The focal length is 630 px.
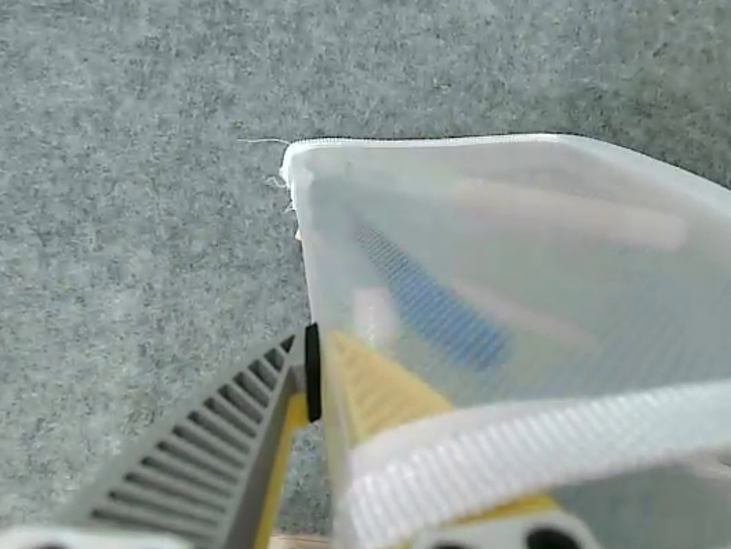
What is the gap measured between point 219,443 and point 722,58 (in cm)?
28.8

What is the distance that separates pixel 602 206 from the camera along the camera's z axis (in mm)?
205

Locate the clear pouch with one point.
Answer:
(585,297)

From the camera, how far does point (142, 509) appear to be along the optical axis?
63 millimetres

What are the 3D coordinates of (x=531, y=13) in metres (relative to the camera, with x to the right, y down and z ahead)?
(0.071, -0.111, 0.266)

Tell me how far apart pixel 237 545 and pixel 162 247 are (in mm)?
213

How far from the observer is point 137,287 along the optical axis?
261mm

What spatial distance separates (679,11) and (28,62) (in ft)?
0.903

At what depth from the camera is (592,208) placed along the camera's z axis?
205mm

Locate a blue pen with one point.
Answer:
[433,316]

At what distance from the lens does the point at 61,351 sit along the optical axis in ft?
0.857

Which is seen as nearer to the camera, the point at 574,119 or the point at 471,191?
the point at 471,191

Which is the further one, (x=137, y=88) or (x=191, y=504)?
(x=137, y=88)

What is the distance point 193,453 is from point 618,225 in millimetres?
171

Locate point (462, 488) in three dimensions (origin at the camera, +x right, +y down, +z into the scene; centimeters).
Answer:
(1.0, 2.1, 6.4)

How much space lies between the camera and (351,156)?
239 mm

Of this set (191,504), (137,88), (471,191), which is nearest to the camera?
(191,504)

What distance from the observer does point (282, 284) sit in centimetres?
26.7

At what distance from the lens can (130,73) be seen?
0.832 ft
